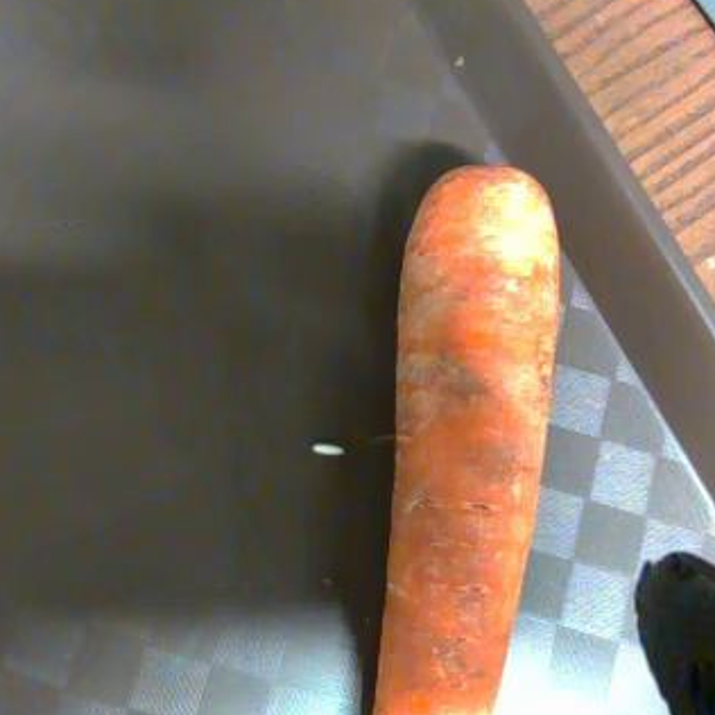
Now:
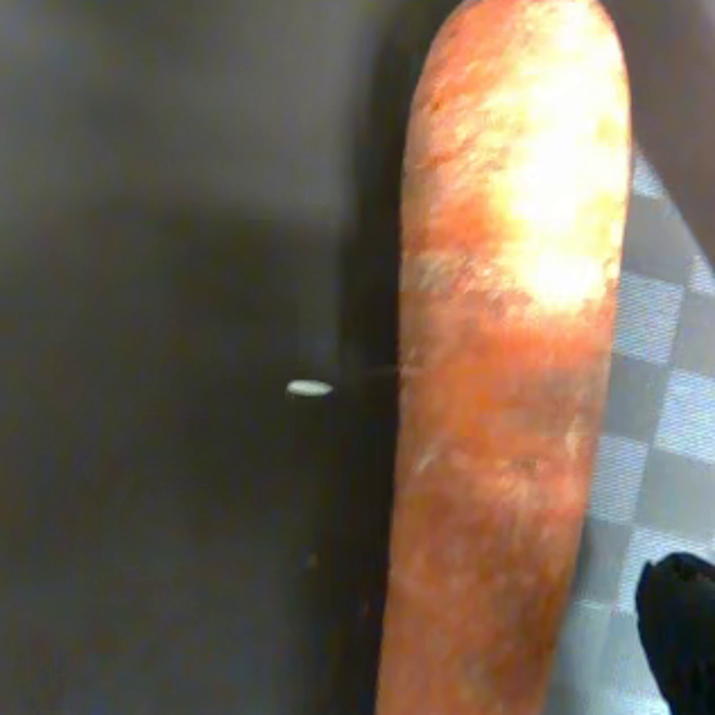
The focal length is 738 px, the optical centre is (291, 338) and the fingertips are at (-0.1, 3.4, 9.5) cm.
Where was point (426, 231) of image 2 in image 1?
[414, 340]
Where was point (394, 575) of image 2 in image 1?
[390, 587]
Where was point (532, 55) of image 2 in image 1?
[488, 222]
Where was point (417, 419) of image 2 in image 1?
[407, 473]
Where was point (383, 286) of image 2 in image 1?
[385, 377]
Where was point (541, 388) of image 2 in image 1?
[494, 452]
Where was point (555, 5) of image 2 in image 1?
[504, 186]
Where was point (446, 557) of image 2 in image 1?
[426, 572]
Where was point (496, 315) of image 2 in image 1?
[462, 401]
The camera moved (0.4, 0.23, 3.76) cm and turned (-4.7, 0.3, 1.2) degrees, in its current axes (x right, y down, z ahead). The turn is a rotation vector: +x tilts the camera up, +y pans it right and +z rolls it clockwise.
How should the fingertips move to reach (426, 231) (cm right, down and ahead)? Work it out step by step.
In image 1: (414, 340)
Lens distortion: small
Corrected for the turn = (414, 340) rotated by (4.7, -0.3, -1.2) degrees = (410, 277)
Shift in y = 277 - 231 = 46 px
Pixels from centre = 277 - 338 = -61 px
Depth = (focal length · move down - pixels from centre · move ahead) / shift = (738 · 0.23 - (-61) · 3.76) / 46 = (169.74 - (-229.36)) / 46 = 399.1 / 46 = 8.7 cm
Right of the camera = (x - centre x) · depth / focal length = (426 - 291) · 8.7 / 738 = 1.6 cm
Down from the camera = (y - centre y) · depth / focal length = (231 - 338) · 8.7 / 738 = -1.3 cm
From the fingertips = (right, down, depth) - fingertips = (1.6, -1.3, 8.7) - (-0.1, 3.4, 9.5) = (1.7, -4.7, -0.8) cm
Between the fingers? no
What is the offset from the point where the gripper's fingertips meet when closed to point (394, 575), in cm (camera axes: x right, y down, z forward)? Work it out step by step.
In image 1: (390, 587)
Lens distortion: small
Corrected for the turn = (390, 587) rotated by (4.7, -0.3, -1.2) degrees = (388, 519)
Shift in y = 519 - 575 = -56 px
Pixels from centre = 519 - 338 = 181 px
Depth = (focal length · move down - pixels from centre · move ahead) / shift = (738 · 0.23 - 181 · 3.76) / (-56) = (169.74 - 680.56) / (-56) = -510.82 / (-56) = 9.1 cm
Right of the camera = (x - centre x) · depth / focal length = (394 - 291) · 9.1 / 738 = 1.3 cm
Down from the camera = (y - centre y) · depth / focal length = (575 - 338) · 9.1 / 738 = 2.9 cm
From the fingertips = (right, down, depth) - fingertips = (1.3, 2.9, 9.1) - (-0.1, 3.4, 9.5) = (1.4, -0.5, -0.4) cm
Between the fingers? yes
